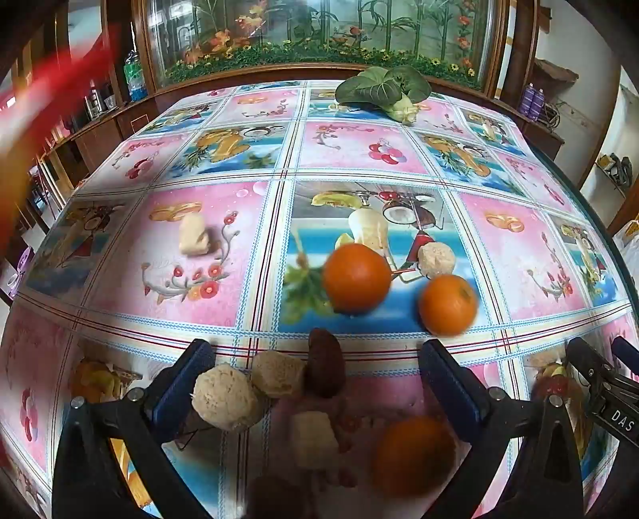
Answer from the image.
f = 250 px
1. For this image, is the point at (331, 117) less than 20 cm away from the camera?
No
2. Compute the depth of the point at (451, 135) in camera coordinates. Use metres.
0.288 m or so.
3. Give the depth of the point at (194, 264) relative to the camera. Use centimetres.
Roughly 14.3 cm.
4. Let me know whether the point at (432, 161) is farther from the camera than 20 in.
No
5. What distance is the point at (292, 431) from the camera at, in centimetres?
Depth: 7.7 cm.
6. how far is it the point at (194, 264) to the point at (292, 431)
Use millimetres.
About 115 mm apart.
